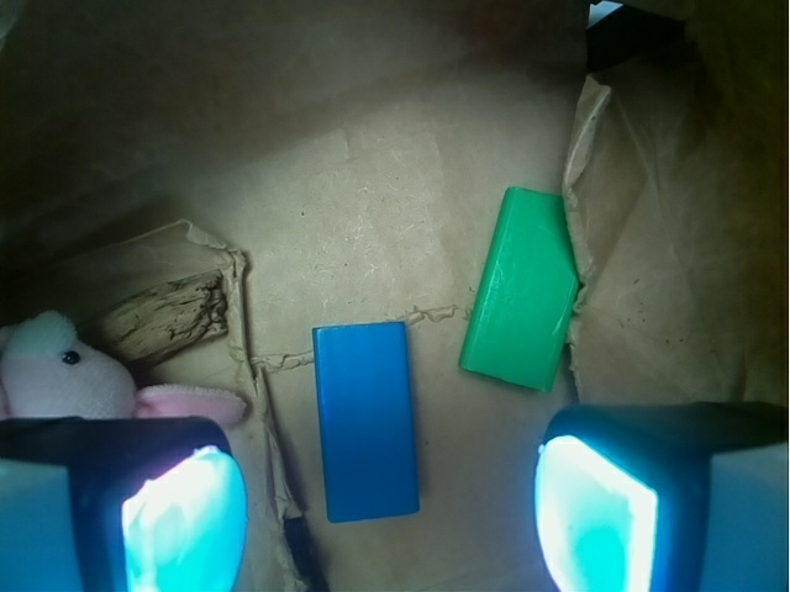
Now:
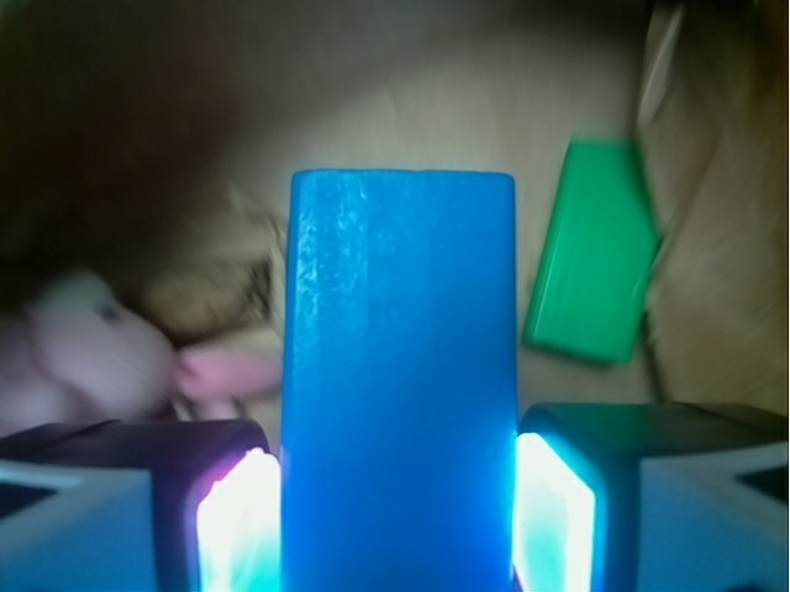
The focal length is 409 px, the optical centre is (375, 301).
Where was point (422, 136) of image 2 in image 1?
[374, 173]
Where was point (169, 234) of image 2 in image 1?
[127, 262]
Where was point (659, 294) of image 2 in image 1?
[580, 328]
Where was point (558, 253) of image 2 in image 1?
[492, 292]
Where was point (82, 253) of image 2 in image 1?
[38, 277]
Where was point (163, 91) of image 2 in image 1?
[120, 126]
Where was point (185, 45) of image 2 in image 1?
[143, 83]
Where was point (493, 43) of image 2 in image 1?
[441, 87]
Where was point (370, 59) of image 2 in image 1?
[325, 98]
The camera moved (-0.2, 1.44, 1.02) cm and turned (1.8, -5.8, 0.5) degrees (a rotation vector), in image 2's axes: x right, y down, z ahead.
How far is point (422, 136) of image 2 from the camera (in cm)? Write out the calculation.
Same point in image 1: (374, 173)
Lens distortion: small
Corrected for the turn = (374, 173) rotated by (-1.8, 5.8, -0.5) degrees = (414, 186)
Shift in y = 186 - 136 = 50 px
Pixels from centre = 186 - 301 = -115 px
Depth = (focal length · move down - pixels from centre · move ahead) / shift = (409 · 1.44 - (-115) · 1.02) / 50 = (588.96 - (-117.3)) / 50 = 706.26 / 50 = 14.1 cm
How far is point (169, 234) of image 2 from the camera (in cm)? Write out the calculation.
Same point in image 1: (127, 262)
Lens distortion: small
Corrected for the turn = (127, 262) rotated by (-1.8, 5.8, -0.5) degrees = (181, 279)
Shift in y = 279 - 234 = 45 px
Pixels from centre = 279 - 301 = -22 px
Depth = (focal length · move down - pixels from centre · move ahead) / shift = (409 · 1.44 - (-22) · 1.02) / 45 = (588.96 - (-22.44)) / 45 = 611.4 / 45 = 13.6 cm
